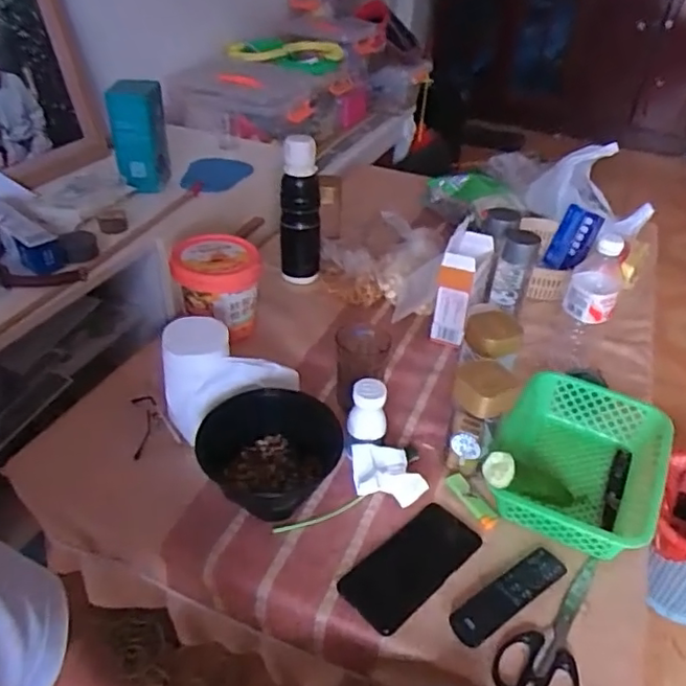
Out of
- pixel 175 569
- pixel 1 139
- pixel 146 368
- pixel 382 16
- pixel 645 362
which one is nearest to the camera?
pixel 175 569

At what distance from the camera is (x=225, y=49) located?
64.59 inches

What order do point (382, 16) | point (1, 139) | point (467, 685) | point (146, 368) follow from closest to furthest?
point (467, 685)
point (146, 368)
point (1, 139)
point (382, 16)

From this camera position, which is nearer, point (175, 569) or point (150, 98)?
point (175, 569)

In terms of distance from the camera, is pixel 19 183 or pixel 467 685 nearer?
pixel 467 685

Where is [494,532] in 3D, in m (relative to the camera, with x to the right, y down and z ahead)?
(0.172, 0.216, 0.693)

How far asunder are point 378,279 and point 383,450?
16.62 inches

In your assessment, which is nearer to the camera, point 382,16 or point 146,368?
point 146,368

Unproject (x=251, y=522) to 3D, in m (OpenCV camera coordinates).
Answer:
(-0.104, 0.204, 0.690)

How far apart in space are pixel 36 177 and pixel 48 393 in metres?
0.462

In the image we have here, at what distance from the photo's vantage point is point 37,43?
3.650ft

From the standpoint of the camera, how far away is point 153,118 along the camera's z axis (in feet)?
3.611

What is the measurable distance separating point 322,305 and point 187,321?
31.8 cm

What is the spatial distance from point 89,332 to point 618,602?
86.9 centimetres

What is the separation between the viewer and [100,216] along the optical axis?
1.027 meters

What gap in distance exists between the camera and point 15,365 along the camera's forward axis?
0.915 m

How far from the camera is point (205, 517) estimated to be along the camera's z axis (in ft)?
2.320

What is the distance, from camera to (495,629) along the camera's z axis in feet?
1.953

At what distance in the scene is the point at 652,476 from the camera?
2.431ft

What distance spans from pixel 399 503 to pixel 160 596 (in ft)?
1.094

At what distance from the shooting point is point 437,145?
2.055 meters

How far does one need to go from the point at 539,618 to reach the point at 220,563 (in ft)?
1.098

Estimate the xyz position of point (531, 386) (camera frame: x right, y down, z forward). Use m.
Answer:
(0.257, 0.059, 0.827)
